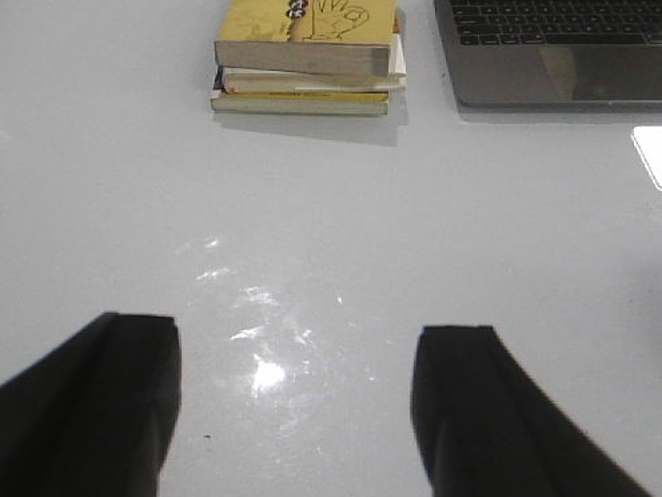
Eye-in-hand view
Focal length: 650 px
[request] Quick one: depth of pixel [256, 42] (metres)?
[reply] ~0.525 metres.
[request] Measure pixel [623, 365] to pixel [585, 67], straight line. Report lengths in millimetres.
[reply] ~309 millimetres.
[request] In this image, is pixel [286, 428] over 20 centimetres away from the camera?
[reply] Yes.
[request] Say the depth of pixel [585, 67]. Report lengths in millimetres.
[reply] ~603 millimetres.
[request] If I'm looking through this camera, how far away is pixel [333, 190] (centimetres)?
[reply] ~50.5 centimetres.
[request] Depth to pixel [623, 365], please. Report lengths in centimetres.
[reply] ~41.0 centimetres.
